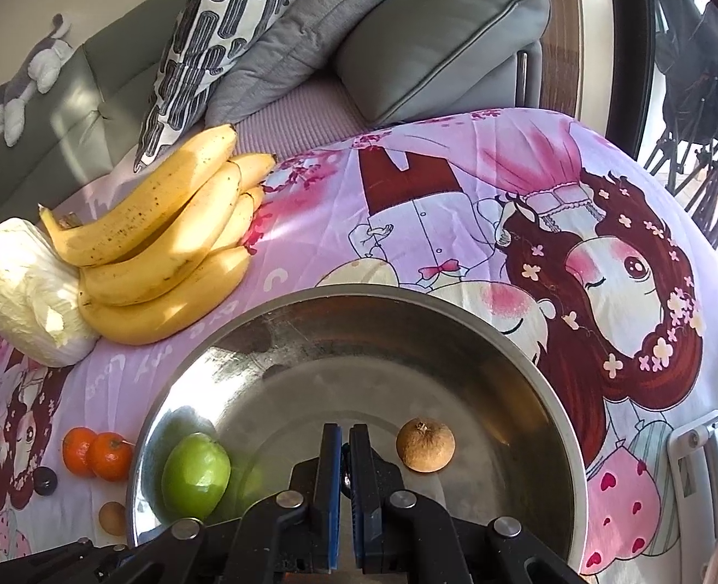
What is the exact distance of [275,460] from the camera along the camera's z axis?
164 mm

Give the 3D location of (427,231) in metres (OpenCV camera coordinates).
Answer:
(0.049, -0.044, 0.238)

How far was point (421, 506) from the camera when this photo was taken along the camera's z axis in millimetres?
70

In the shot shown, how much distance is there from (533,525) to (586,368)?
0.087 m

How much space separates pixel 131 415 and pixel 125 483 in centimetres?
5.4

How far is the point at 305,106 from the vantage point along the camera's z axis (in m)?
0.440

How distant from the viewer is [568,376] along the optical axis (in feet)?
0.491

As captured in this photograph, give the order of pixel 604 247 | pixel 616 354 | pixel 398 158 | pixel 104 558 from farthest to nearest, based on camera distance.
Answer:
1. pixel 398 158
2. pixel 604 247
3. pixel 616 354
4. pixel 104 558

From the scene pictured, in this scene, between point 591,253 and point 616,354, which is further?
point 591,253

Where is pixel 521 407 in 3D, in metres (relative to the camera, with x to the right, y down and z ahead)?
(0.074, 0.049, 0.132)

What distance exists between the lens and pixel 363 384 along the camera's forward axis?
7.05 inches

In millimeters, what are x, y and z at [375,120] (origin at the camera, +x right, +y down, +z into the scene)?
(22, -211, 374)

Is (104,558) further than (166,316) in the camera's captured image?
No

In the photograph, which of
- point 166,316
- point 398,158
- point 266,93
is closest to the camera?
point 166,316

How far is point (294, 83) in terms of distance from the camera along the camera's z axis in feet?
1.495

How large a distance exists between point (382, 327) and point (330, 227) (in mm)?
119

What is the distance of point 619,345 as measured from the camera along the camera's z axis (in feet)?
0.489

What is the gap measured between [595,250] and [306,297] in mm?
196

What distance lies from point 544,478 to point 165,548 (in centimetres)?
14.2

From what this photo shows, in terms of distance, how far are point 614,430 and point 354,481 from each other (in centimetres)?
14.3

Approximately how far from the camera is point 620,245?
0.611ft

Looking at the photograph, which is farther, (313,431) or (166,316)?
(166,316)

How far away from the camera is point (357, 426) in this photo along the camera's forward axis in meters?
0.113
